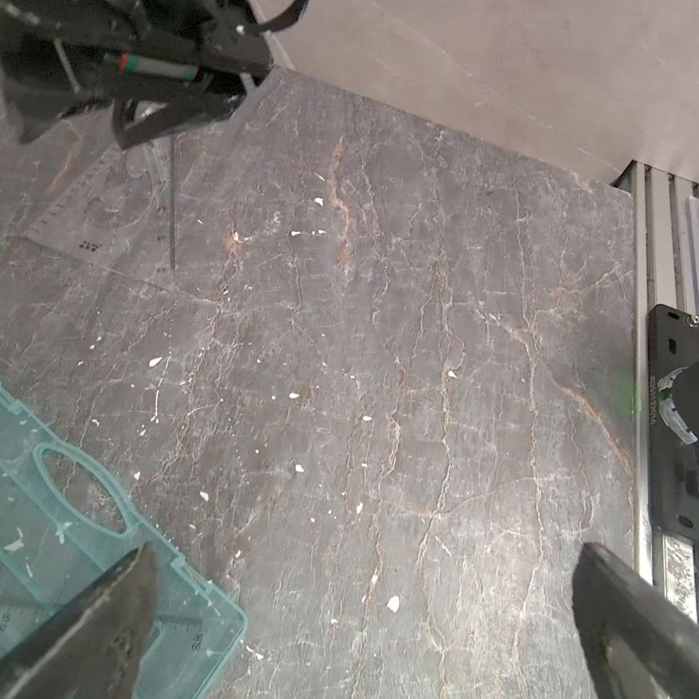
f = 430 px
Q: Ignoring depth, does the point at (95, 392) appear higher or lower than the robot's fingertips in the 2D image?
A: higher
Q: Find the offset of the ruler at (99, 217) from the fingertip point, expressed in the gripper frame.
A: left: 23.0 cm, up: 0.7 cm, forward: 31.2 cm
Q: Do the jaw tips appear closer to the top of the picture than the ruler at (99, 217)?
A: no
